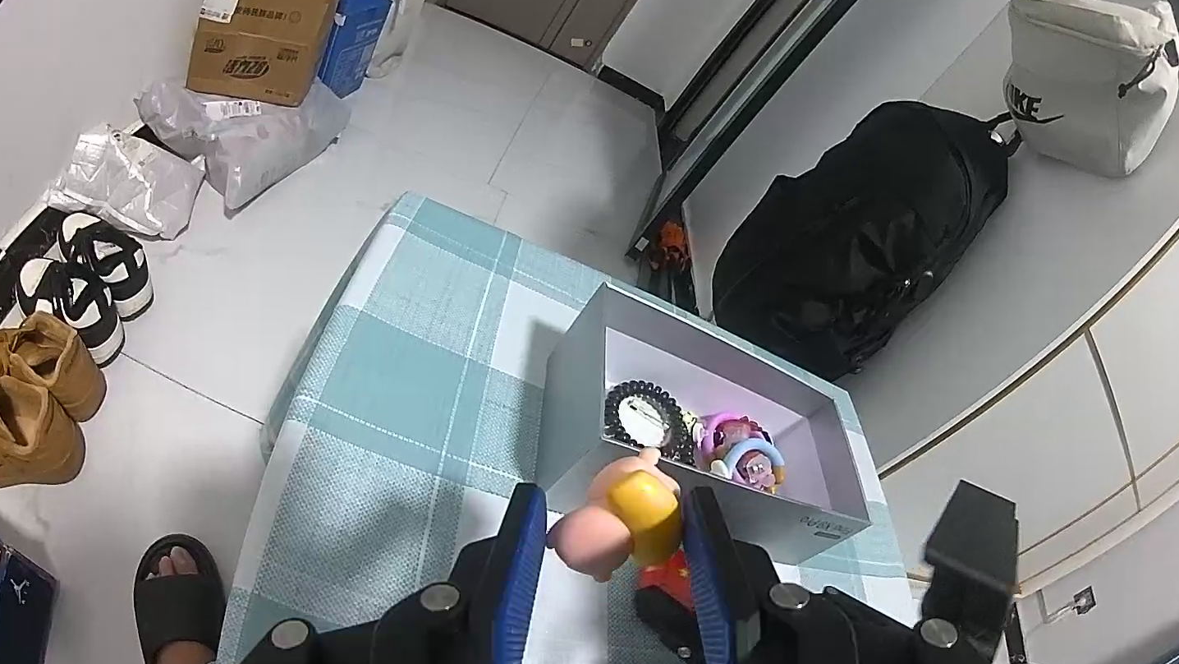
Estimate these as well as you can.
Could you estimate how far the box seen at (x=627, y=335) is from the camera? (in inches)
Depth: 10.8 in.

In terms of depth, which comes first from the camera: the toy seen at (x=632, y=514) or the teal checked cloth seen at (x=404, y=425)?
It looks like the toy is nearer.

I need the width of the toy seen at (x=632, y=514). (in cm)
Roughly 3.1 cm.

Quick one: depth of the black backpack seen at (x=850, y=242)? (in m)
About 0.519 m from the camera.

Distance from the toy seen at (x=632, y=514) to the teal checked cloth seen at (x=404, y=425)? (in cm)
That's roughly 14.1 cm.

